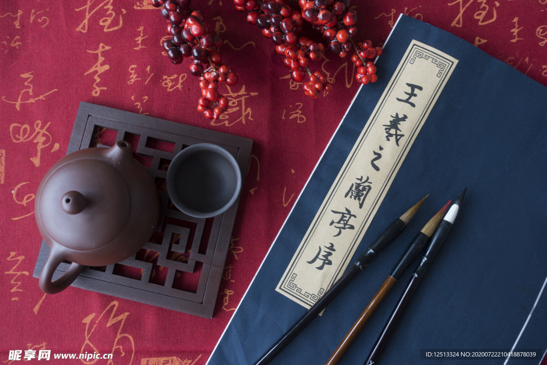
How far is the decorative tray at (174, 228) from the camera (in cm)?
36.4
